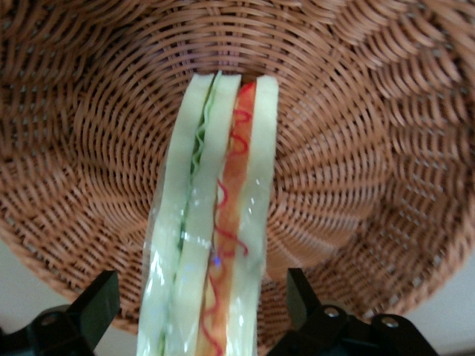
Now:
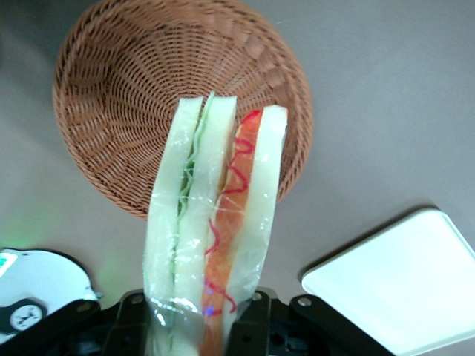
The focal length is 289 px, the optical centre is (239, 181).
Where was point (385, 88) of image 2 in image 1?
out of view
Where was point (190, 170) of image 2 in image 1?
moved
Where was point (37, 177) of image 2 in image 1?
out of view
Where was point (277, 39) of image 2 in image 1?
out of view
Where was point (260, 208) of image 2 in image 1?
moved
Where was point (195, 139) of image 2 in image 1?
moved
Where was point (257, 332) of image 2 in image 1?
on the gripper
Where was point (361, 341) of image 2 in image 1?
on the gripper
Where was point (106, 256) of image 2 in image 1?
hidden
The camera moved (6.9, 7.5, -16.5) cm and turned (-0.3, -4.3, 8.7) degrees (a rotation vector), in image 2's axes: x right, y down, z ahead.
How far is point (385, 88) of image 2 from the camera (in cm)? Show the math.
Same point in image 1: out of view, so can't triangulate
Depth by eye ≈ 34.3 cm
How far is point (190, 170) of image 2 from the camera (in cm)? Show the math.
Same point in image 1: it moved, so can't triangulate
Depth by eye ≈ 11.6 cm
